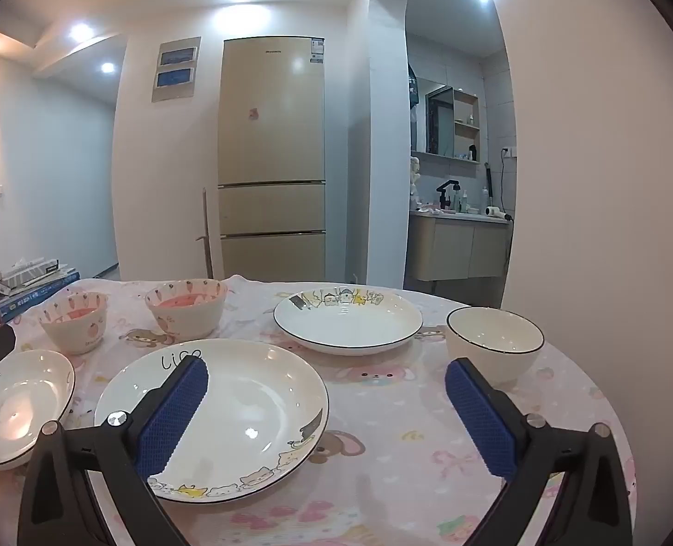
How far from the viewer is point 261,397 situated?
23.9 cm

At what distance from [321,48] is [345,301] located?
4.500 feet

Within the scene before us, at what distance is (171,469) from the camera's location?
14.1 cm

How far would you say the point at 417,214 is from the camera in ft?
5.188

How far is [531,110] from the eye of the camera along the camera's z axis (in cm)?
41.3

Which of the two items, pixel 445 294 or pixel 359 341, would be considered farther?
pixel 445 294

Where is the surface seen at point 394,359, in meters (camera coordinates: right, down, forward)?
(0.070, 0.103, 0.326)

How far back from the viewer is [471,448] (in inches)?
7.15

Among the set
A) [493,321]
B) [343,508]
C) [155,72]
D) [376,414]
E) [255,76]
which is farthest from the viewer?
[155,72]

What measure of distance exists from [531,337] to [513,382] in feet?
0.184

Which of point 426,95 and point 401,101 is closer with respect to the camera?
point 401,101

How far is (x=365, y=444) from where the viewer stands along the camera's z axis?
0.647ft

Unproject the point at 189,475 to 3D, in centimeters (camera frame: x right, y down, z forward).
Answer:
(-10.1, 14.2, 14.1)

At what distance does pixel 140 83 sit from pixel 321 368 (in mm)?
2231

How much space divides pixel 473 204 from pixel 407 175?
0.933 metres

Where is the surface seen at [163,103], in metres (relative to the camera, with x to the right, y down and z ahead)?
(-1.160, -1.168, 1.402)

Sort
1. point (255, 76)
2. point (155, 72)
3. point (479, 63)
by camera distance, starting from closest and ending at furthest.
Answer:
point (255, 76), point (155, 72), point (479, 63)

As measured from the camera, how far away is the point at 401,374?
29.5 centimetres

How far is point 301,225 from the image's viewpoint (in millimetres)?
1362

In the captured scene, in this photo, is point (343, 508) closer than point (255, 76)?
Yes

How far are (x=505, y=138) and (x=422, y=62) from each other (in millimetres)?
877

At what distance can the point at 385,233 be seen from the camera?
154.4 centimetres

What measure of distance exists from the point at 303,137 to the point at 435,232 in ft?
2.998
